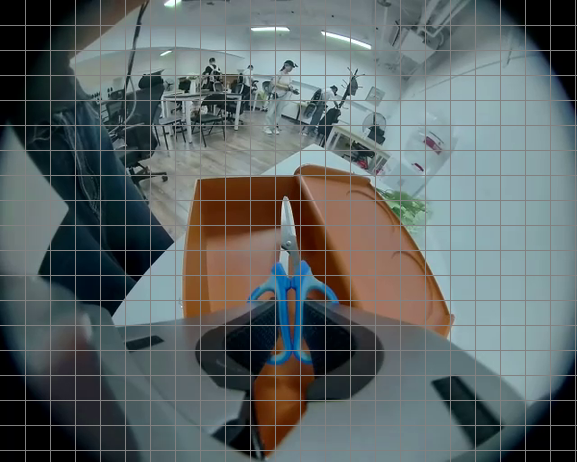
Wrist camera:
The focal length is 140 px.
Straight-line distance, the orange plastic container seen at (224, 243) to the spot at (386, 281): 18.7 centimeters.
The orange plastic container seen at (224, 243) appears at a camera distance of 16.1 centimeters.
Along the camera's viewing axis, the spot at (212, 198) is 15.7 centimeters out.
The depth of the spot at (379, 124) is 288.3 centimeters.
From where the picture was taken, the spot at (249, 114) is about 351.4 centimeters away.
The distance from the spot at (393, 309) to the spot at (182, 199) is 154.7 centimeters.
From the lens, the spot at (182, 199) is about 108.6 centimeters away.
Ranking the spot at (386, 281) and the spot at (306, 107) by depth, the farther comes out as the spot at (306, 107).
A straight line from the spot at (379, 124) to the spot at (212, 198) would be 482.8 centimeters long.
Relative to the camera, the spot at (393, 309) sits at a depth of 10.3 centimeters.
